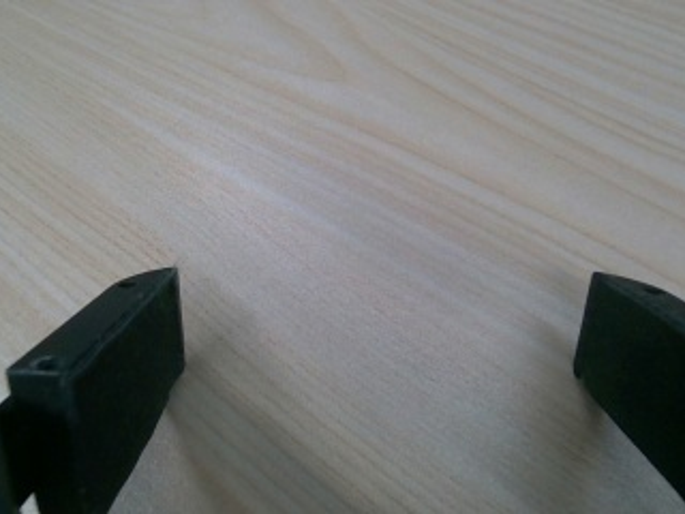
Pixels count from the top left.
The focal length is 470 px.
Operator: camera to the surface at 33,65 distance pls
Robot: 14.5 cm.
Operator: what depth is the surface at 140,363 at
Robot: Roughly 7.0 cm.
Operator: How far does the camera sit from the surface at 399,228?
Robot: Looks like 11.8 cm.
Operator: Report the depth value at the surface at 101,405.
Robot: Estimated at 6.0 cm.
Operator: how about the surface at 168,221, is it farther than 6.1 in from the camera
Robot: No
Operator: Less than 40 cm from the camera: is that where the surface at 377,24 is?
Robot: Yes
